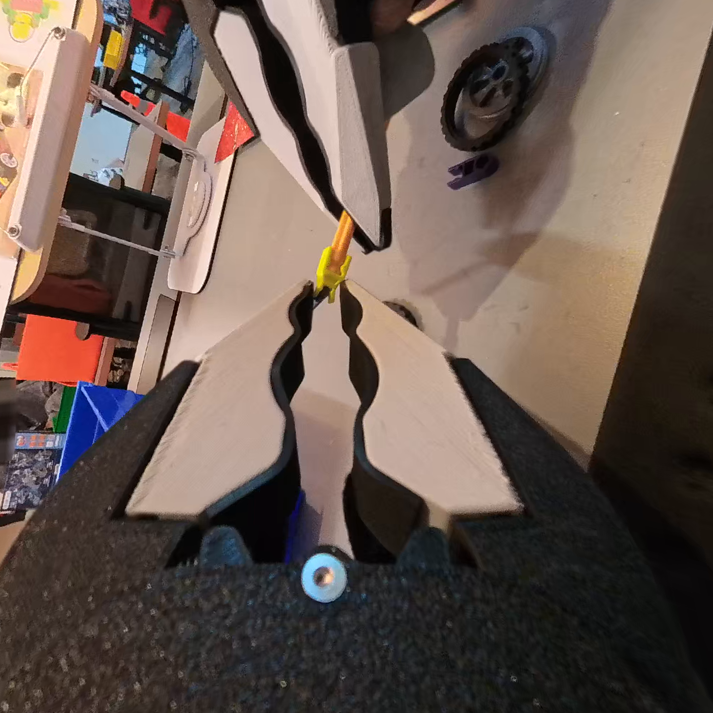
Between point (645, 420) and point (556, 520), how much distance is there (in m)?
0.07

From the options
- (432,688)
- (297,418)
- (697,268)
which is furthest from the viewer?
(297,418)

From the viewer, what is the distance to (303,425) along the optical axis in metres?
0.27

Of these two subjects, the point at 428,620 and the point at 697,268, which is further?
the point at 697,268

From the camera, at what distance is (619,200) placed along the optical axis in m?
0.14

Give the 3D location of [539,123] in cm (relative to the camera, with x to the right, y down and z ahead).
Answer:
(7.8, -10.1, 16.7)

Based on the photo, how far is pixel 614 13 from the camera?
149 millimetres

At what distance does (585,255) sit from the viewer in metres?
0.15

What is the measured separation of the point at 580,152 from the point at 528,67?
4.8 cm

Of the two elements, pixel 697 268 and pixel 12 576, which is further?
pixel 697 268

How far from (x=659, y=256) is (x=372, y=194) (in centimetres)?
9.0

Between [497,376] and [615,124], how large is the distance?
104mm

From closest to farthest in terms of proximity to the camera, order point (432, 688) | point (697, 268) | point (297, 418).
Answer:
1. point (432, 688)
2. point (697, 268)
3. point (297, 418)

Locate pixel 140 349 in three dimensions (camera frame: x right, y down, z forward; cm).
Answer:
(-35.8, -1.3, 62.6)

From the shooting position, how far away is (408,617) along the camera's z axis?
0.05 metres

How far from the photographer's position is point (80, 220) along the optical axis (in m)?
1.17

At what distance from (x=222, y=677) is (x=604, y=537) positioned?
0.184ft

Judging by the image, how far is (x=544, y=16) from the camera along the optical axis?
170mm

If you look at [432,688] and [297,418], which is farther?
[297,418]

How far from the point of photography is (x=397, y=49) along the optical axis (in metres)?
0.13

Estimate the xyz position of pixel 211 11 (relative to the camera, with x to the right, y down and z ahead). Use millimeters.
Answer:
(-55, -131, 136)

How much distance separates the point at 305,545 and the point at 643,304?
216mm

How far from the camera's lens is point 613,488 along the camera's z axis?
12.3 cm
